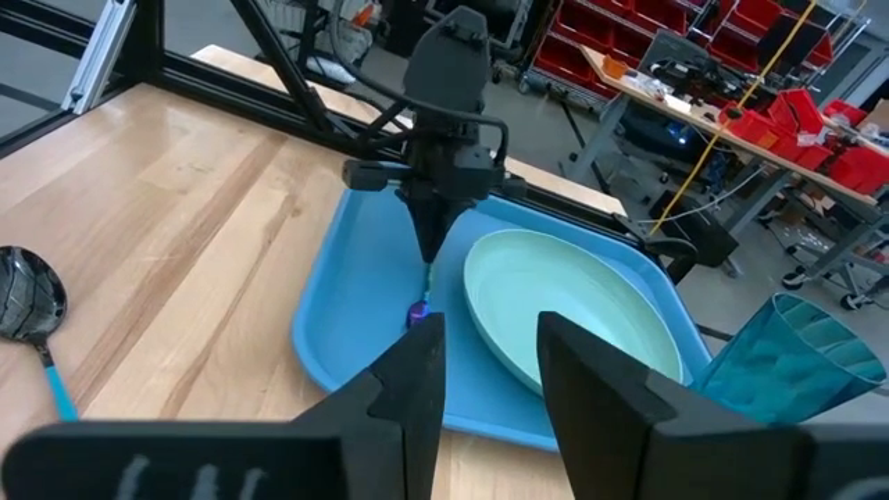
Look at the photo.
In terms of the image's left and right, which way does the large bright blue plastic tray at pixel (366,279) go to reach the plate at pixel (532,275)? Right.
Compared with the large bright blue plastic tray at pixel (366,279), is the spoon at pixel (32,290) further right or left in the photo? Left.
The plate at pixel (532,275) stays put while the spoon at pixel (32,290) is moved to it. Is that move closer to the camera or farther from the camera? Farther.
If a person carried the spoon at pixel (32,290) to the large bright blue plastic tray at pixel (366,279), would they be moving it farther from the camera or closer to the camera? Farther.
